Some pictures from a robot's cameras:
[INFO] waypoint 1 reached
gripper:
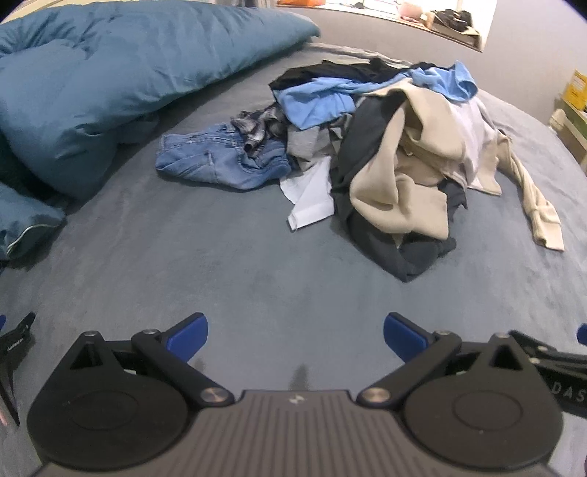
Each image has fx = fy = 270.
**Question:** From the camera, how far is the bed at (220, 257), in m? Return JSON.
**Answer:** {"estimate_m": 0.351}

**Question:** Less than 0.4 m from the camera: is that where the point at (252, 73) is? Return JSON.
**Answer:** {"estimate": false}

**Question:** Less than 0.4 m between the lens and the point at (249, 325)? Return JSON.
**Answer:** {"estimate": true}

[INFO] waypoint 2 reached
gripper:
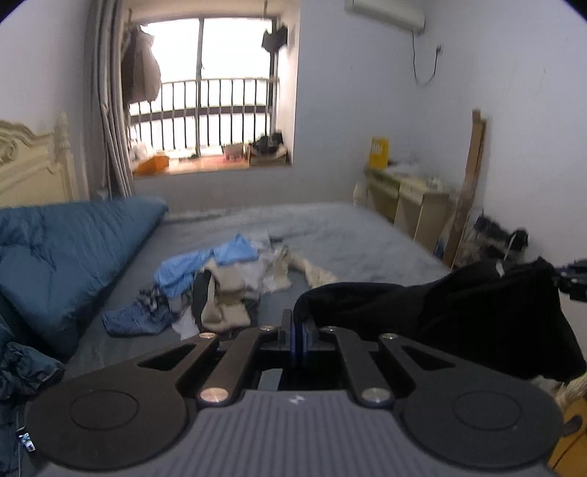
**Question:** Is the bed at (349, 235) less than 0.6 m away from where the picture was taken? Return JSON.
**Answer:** {"estimate": false}

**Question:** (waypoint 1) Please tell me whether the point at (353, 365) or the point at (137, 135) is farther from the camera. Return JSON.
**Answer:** {"estimate": "point at (137, 135)"}

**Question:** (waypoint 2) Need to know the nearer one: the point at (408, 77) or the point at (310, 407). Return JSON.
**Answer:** {"estimate": "point at (310, 407)"}

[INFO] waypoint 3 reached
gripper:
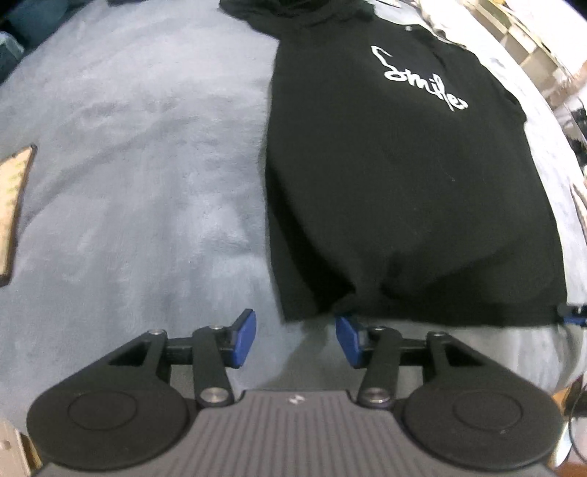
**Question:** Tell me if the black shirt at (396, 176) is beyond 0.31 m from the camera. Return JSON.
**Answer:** {"estimate": false}

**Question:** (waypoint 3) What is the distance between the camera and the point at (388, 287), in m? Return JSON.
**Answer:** {"estimate_m": 0.181}

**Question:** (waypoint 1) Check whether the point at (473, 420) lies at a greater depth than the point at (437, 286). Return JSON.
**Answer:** {"estimate": false}

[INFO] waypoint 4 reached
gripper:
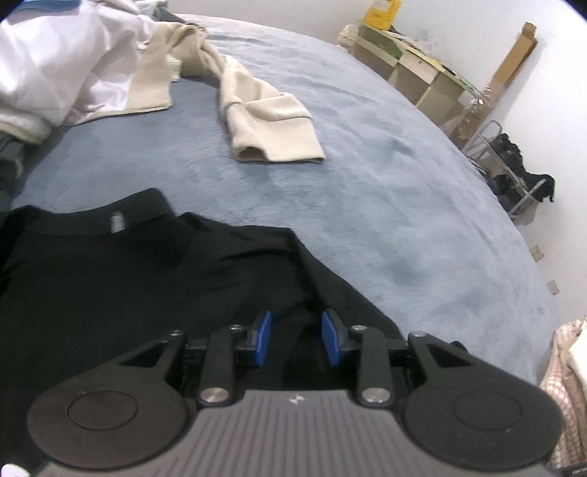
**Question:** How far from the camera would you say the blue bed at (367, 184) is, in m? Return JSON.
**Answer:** {"estimate_m": 0.316}

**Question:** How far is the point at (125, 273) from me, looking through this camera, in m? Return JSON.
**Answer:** {"estimate_m": 0.147}

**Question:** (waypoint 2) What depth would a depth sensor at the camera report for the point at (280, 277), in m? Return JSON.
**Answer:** {"estimate_m": 1.078}

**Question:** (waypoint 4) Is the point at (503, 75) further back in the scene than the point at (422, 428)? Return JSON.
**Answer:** {"estimate": true}

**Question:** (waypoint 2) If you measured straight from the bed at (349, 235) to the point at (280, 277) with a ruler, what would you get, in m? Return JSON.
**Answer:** {"estimate_m": 0.575}

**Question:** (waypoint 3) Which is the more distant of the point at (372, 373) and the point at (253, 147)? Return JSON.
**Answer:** {"estimate": "point at (253, 147)"}

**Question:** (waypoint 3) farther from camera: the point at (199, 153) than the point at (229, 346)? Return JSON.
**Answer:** {"estimate": true}

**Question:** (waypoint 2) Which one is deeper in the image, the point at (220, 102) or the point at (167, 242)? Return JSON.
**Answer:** {"estimate": "point at (220, 102)"}

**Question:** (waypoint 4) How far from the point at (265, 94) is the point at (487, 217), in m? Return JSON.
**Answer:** {"estimate_m": 0.454}

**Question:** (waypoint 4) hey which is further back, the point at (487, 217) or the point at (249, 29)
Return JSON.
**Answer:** {"estimate": "point at (249, 29)"}

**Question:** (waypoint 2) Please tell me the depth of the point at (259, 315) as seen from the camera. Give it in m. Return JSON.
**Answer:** {"estimate_m": 0.900}

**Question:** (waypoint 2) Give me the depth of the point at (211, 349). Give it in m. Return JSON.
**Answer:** {"estimate_m": 0.084}

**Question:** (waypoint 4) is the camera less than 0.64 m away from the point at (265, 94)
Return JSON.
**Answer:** {"estimate": true}

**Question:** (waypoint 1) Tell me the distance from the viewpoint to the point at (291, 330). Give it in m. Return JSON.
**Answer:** {"estimate_m": 0.301}

